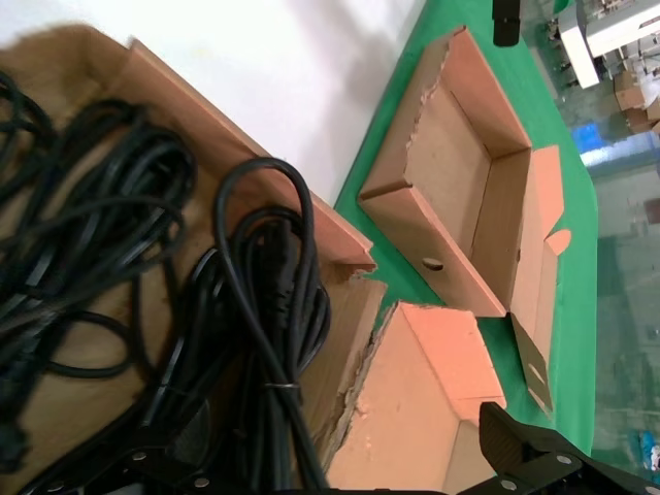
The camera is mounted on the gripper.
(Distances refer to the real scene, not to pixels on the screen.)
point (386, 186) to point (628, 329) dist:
4356 millimeters
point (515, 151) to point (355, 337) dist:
387 millimeters
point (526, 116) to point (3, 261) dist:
730 millimeters
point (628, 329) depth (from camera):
3658 millimeters
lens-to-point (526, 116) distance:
678 millimeters
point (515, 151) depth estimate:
524 millimeters
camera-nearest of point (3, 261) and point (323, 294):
point (3, 261)
